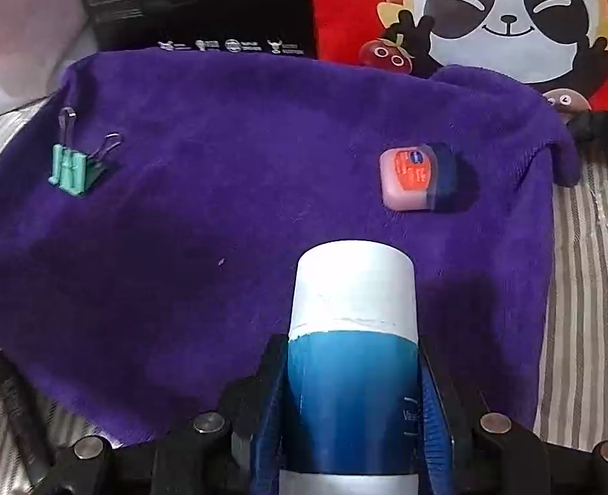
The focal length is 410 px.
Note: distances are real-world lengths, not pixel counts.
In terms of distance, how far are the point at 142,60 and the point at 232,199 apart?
14.3cm

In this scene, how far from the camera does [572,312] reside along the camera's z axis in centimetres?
15.8

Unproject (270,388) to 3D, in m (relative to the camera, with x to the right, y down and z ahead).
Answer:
(-0.008, 0.032, 0.089)

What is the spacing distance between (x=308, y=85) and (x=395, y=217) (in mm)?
95

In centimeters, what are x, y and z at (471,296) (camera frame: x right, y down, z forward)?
(7.2, 2.1, 16.3)

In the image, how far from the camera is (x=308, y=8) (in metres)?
0.232

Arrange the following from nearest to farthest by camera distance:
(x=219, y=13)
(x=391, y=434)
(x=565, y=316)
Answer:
(x=391, y=434), (x=565, y=316), (x=219, y=13)

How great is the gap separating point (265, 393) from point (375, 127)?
16.8 cm

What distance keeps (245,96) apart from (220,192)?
0.068 metres

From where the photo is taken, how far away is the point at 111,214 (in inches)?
8.57

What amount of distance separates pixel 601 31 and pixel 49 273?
342 mm

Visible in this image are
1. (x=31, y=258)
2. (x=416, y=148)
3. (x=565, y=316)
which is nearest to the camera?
(x=565, y=316)

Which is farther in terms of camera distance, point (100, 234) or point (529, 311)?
point (100, 234)

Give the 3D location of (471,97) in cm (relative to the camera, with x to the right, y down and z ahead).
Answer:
(8.5, -7.8, 18.6)

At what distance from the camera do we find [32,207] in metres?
0.232

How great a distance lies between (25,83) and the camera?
0.970ft

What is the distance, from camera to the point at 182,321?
0.580 ft

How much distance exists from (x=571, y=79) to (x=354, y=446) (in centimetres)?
23.2

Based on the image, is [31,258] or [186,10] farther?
[186,10]

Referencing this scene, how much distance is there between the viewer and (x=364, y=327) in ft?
0.310

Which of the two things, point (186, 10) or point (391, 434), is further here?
point (186, 10)

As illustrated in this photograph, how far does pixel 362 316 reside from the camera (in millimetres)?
96

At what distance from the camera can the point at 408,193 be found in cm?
17.9
